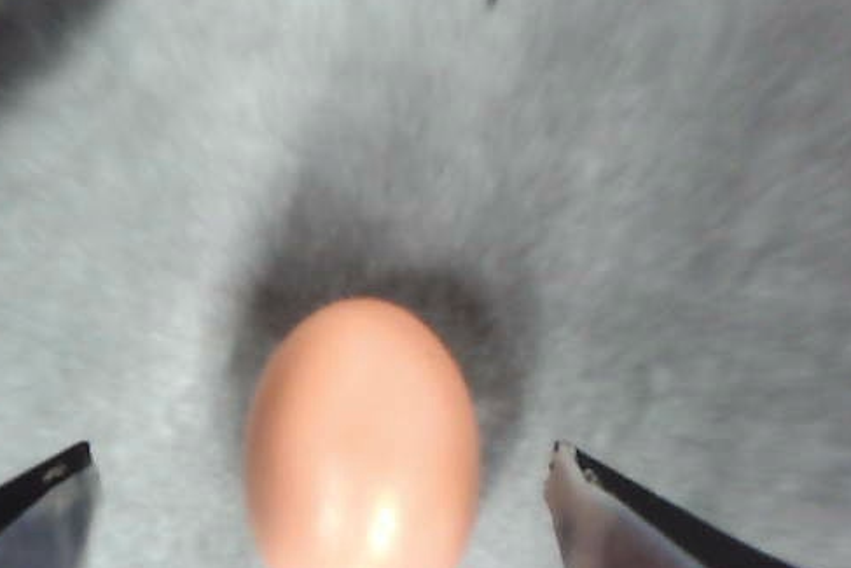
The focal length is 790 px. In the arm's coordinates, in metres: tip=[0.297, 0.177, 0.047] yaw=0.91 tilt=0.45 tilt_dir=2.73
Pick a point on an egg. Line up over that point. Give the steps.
Egg: at (362, 464)
Spot straight below the gripper: (324, 462)
Gap right in the image ≈ 0.006 m
Gap up in the image ≈ 0.000 m
Image right, in the arm's axes = (cos(yaw), sin(yaw)) = (cos(0.91), sin(0.91)) = (0.614, 0.790)
Image up, in the arm's axes = (-sin(yaw), cos(yaw)) = (-0.790, 0.614)
Move = gap right * image right + gap up * image up = 0.006 * (0.614, 0.790) + 0.000 * (-0.790, 0.614) = (0.004, 0.005) m
Target = tip + move = (0.297, 0.177) + (0.004, 0.005) = (0.301, 0.182) m
Length of the move = sqrt(0.004^2 + 0.005^2) = 0.006 m
Lined up to begin with (within 0.02 m)? 0.006 < 0.02, so yes
